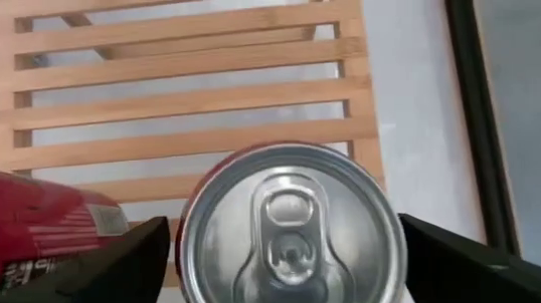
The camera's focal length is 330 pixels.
### left or right of the gripper, the red Zero can seen at (13,222)?
Left.

